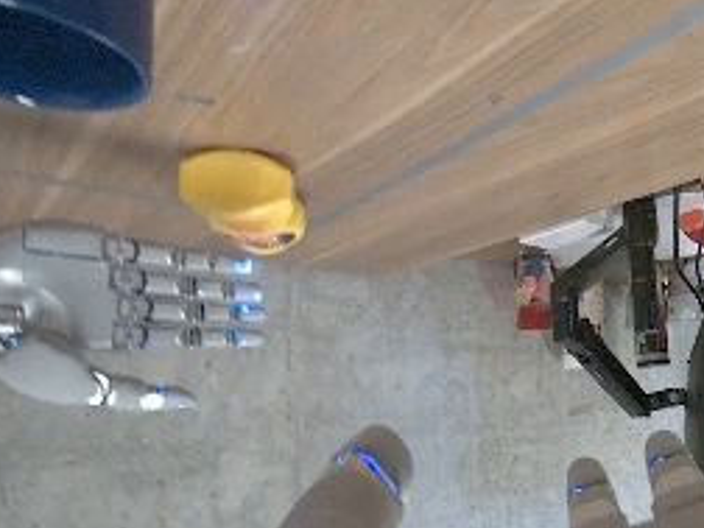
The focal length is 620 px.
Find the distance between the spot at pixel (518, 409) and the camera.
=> approx. 129.5cm
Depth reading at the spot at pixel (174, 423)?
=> approx. 105.1cm
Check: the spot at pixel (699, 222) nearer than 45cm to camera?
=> nope
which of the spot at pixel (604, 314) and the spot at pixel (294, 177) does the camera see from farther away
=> the spot at pixel (604, 314)
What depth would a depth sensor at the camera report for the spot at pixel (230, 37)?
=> approx. 47.5cm
